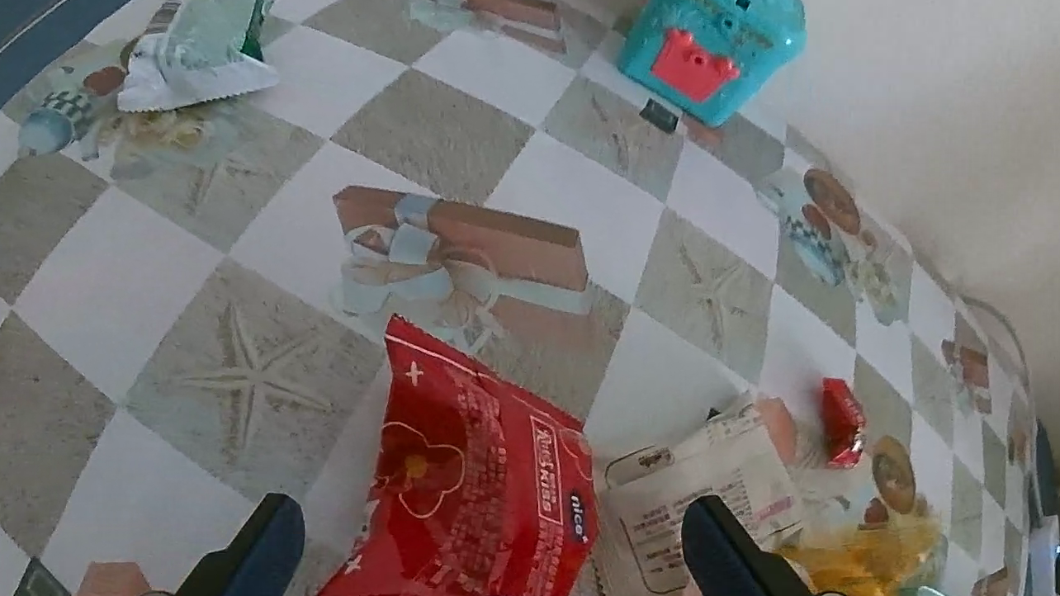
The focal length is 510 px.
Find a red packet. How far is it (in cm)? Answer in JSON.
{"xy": [466, 564], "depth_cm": 10.3}
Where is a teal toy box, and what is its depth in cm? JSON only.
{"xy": [718, 27], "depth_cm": 18.4}
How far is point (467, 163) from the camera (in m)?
0.189
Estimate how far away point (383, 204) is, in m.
0.173
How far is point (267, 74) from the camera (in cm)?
16.4
